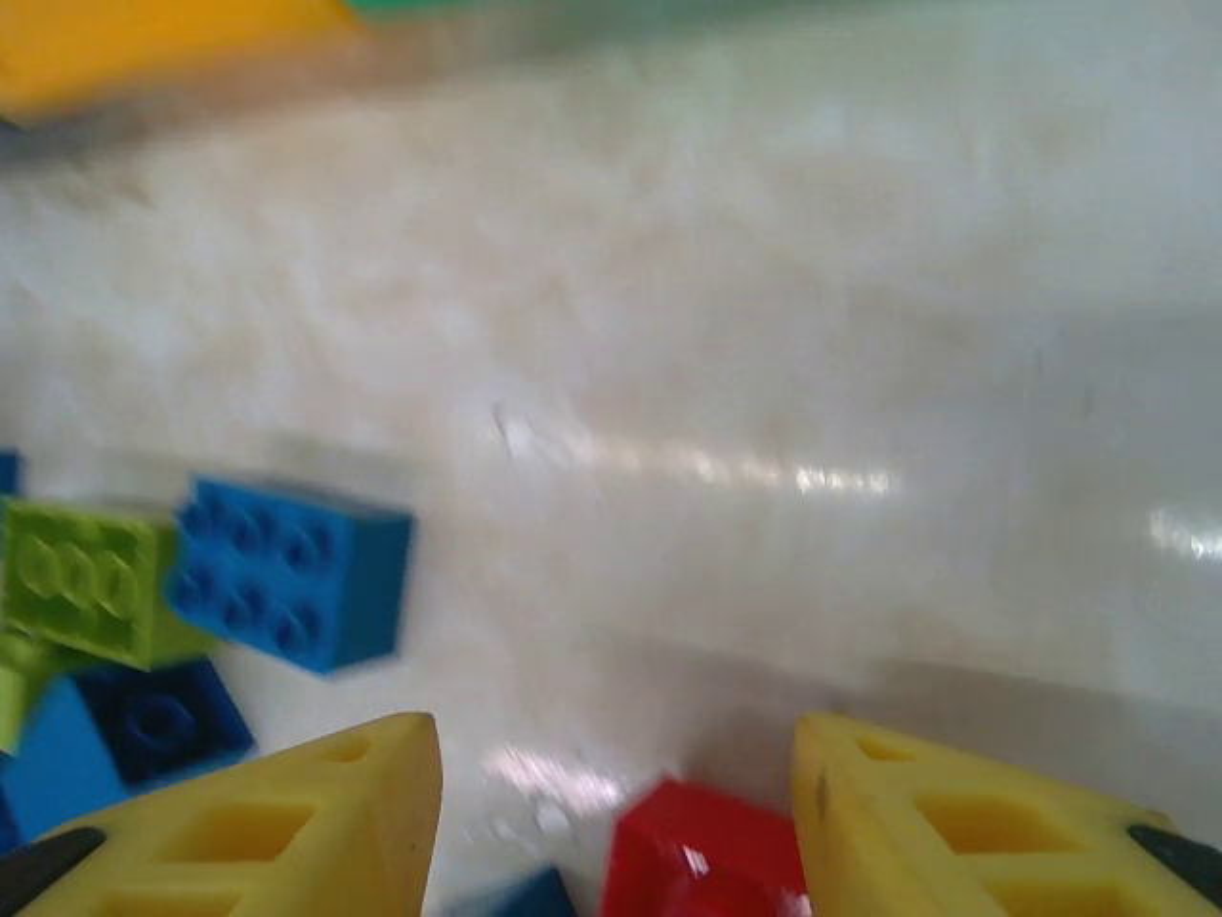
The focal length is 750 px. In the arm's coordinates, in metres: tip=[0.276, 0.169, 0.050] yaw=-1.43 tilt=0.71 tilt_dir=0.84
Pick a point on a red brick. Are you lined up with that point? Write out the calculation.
Red brick: at (703, 864)
Where the gripper would land if it went straight down: (721, 690)
Error right in the picture ≈ 0.005 m, after correcting for the viewing angle (in raw pixels, the point is left of the landing spot)
Error up in the picture ≈ -0.020 m
Picture right, in the arm's axes = (cos(yaw), sin(yaw)) = (cos(-1.43), sin(-1.43)) = (0.140, -0.990)
Picture up, in the arm's axes = (-sin(yaw), cos(yaw)) = (0.990, 0.140)
Move = error right × picture right + error up × picture up = 0.005 × (0.140, -0.990) + (-0.020) × (0.990, 0.140) = (-0.019, -0.008) m
Goal = tip + move = (0.276, 0.169) + (-0.019, -0.008) = (0.257, 0.161) m
Length of the move = √((-0.019)² + (-0.008)²) = 0.021 m
Lined up (within 0.02 m)? 0.021 ≥ 0.02, so no
